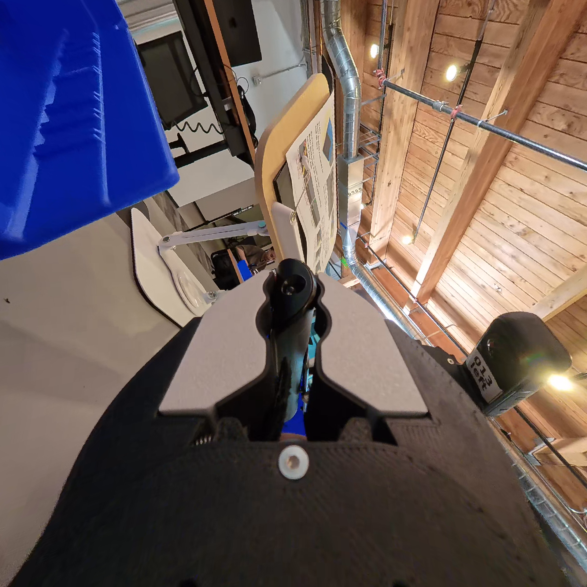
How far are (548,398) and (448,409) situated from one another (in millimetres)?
4425

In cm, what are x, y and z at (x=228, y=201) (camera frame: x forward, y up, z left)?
(496.9, 184.8, 131.7)

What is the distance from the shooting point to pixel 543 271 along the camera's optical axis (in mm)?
2448

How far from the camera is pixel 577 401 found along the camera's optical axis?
8.812ft

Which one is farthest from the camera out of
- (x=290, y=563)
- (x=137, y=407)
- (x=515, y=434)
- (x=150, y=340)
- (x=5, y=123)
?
(x=515, y=434)

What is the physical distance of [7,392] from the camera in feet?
0.335

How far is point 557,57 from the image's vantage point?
1737mm

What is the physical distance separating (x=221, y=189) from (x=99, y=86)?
5004mm

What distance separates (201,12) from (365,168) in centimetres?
367.4

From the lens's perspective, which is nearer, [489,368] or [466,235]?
[489,368]

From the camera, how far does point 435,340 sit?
4258 mm

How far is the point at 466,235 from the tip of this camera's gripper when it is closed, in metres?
3.733

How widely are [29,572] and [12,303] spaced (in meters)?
0.131

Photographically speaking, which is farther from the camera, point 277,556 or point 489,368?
point 489,368

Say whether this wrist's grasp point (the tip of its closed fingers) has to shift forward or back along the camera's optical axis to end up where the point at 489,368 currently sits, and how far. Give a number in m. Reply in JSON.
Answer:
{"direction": "forward", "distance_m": 0.049}

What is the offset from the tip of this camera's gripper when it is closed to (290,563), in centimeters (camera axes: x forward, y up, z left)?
(-10.5, -5.2, 0.1)

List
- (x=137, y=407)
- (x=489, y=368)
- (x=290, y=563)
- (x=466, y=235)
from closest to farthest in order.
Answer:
(x=290, y=563)
(x=137, y=407)
(x=489, y=368)
(x=466, y=235)

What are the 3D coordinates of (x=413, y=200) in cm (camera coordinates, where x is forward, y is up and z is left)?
(367.3, 139.3, -179.0)

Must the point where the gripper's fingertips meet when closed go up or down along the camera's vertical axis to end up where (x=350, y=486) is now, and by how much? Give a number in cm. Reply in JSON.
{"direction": "down", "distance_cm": 4.6}

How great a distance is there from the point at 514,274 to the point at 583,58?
1814 mm

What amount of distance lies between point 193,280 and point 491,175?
3.140 meters

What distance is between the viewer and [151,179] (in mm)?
92

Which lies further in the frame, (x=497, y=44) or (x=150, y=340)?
(x=497, y=44)

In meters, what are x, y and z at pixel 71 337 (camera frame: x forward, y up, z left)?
(0.145, -0.026, 0.131)

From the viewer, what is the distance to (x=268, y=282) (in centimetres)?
11.5

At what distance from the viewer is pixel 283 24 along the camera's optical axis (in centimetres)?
335.8

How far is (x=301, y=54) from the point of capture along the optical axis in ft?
12.008
